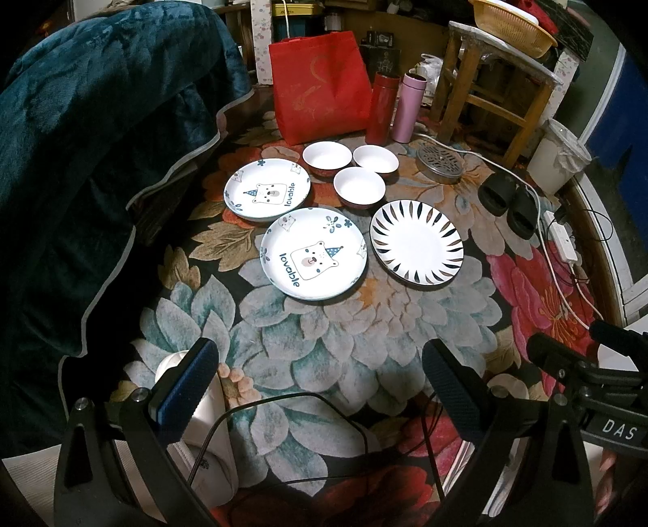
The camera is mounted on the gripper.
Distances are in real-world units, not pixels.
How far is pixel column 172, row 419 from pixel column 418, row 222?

My estimate is 53.4 cm.

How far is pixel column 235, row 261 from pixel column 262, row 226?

My estimate is 9.1 cm.

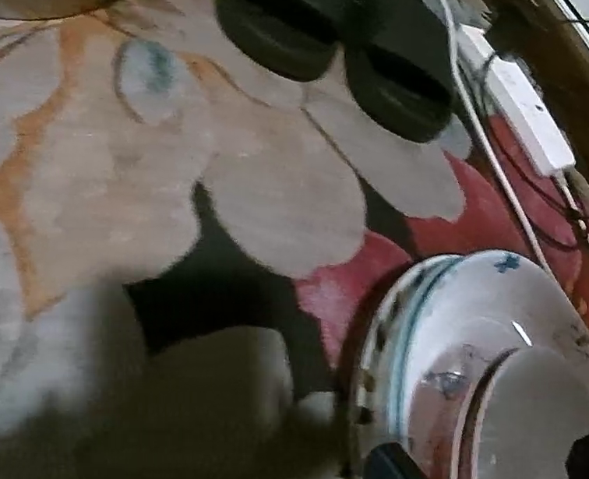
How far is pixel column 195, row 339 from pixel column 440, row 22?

My estimate is 34.9 cm.

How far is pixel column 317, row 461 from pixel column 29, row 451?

My estimate is 14.0 cm.

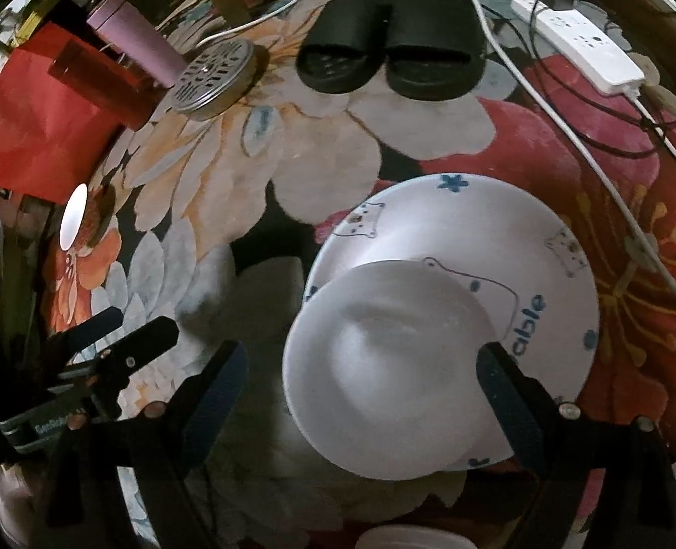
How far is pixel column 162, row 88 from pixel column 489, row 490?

My estimate is 71.8 cm.

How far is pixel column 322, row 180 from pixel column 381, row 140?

My estimate is 6.7 cm.

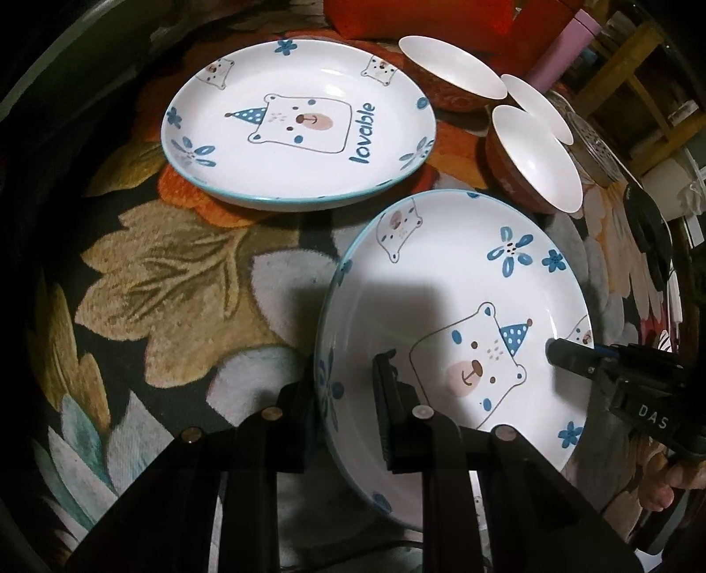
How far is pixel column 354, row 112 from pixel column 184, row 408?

My estimate is 23.5 cm.

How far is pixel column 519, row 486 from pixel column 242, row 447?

My estimate is 7.3 cm.

